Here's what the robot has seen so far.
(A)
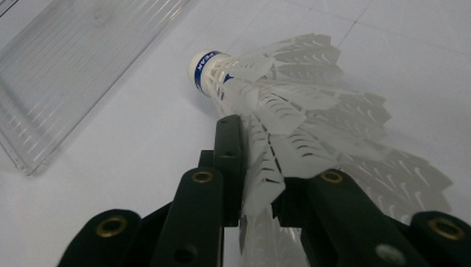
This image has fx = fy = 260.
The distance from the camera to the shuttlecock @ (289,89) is 11 centimeters.
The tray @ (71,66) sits 21 centimeters from the camera.
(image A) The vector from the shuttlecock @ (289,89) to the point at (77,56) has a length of 19 centimeters.
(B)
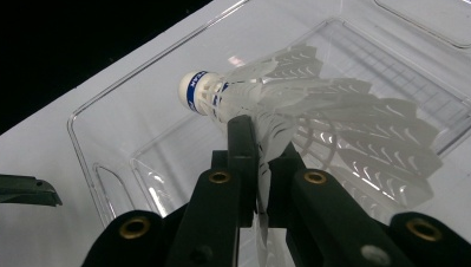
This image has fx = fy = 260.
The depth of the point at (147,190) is 22 centimeters.
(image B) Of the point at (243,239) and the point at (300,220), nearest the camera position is the point at (300,220).
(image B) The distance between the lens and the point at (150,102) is 26 centimeters.
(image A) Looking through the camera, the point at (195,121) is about 16 centimeters away.
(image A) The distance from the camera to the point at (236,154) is 8 centimeters.
